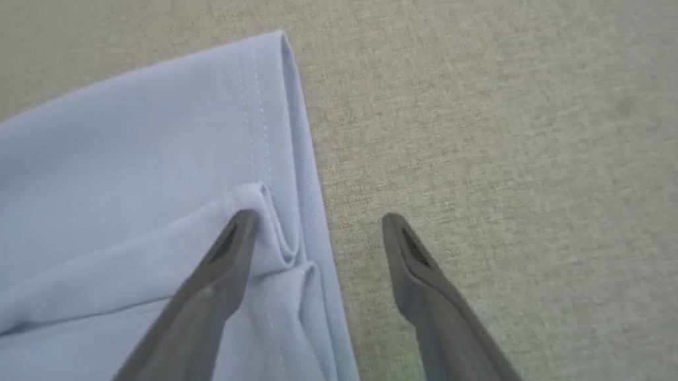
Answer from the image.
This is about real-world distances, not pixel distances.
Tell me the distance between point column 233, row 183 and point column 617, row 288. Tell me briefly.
My estimate is 12.5 cm.

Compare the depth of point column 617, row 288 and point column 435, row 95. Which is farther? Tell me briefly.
It would be point column 435, row 95.

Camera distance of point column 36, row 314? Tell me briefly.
Depth: 11.2 cm.

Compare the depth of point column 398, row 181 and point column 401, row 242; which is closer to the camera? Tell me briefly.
Point column 401, row 242 sits closer.

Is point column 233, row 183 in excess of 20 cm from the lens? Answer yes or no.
No

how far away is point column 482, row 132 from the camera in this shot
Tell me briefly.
Somewhere near 11.9 cm.

